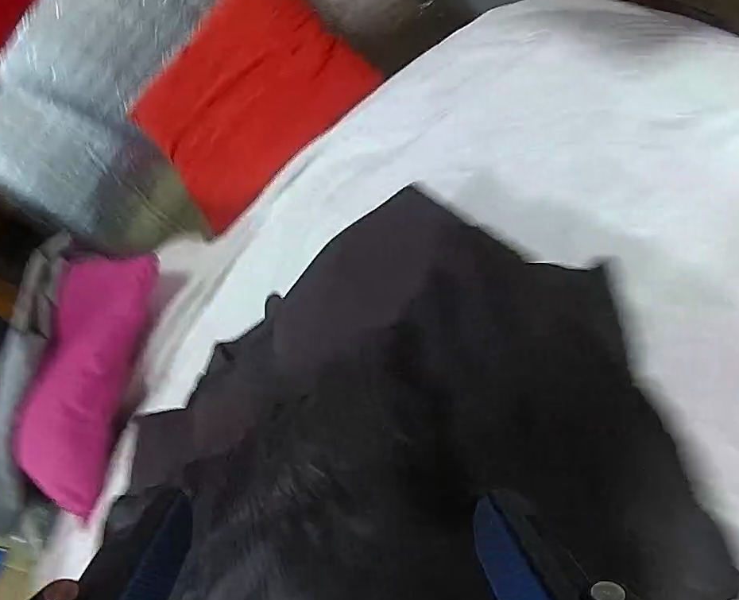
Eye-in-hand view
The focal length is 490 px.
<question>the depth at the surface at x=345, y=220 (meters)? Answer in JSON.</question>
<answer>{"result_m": 0.49}</answer>
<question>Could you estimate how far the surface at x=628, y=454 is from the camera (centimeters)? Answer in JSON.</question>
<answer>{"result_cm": 18}</answer>
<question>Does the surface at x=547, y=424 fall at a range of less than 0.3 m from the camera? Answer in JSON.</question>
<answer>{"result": true}</answer>
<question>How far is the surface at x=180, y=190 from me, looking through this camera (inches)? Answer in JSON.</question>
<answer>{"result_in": 41}</answer>
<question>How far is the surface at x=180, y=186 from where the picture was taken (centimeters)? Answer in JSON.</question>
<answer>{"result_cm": 105}</answer>
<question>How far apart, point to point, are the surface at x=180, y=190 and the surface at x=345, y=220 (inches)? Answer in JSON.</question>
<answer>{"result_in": 28}</answer>
